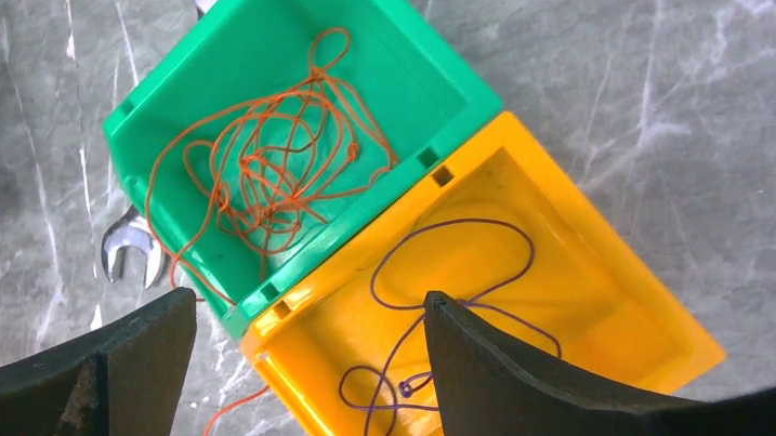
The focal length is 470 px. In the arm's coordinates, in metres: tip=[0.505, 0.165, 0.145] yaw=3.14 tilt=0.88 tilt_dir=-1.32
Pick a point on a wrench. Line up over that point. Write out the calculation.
Wrench: at (127, 235)
Where the gripper would land: (349, 279)
Error right in the image ≈ -0.171 m
Error up in the image ≈ 0.018 m
Image right, in the arm's axes = (cos(yaw), sin(yaw)) = (cos(3.14), sin(3.14)) = (-1.000, 0.002)
Image up, in the arm's axes = (-sin(yaw), cos(yaw)) = (-0.002, -1.000)
Move = error right × image right + error up × image up = -0.171 × (-1.000, 0.002) + 0.018 × (-0.002, -1.000) = (0.171, -0.018) m
Target = tip + move = (0.505, 0.165) + (0.171, -0.018) = (0.676, 0.147) m
Length of the move = √(0.171² + (-0.018)²) = 0.172 m
Lined up already (within 0.02 m)? 0.172 ≥ 0.02, so no
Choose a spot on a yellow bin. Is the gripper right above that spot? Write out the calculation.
Yellow bin: at (589, 294)
Where the gripper would land: (349, 279)
Error right in the image ≈ 0.108 m
Error up in the image ≈ -0.013 m
Image right, in the arm's axes = (cos(yaw), sin(yaw)) = (cos(3.14), sin(3.14)) = (-1.000, 0.002)
Image up, in the arm's axes = (-sin(yaw), cos(yaw)) = (-0.002, -1.000)
Move = error right × image right + error up × image up = 0.108 × (-1.000, 0.002) + (-0.013) × (-0.002, -1.000) = (-0.108, 0.013) m
Target = tip + move = (0.505, 0.165) + (-0.108, 0.013) = (0.397, 0.178) m
Length of the move = √((-0.108)² + 0.013²) = 0.109 m
Lined up (within 0.02 m)? 0.109 ≥ 0.02, so no
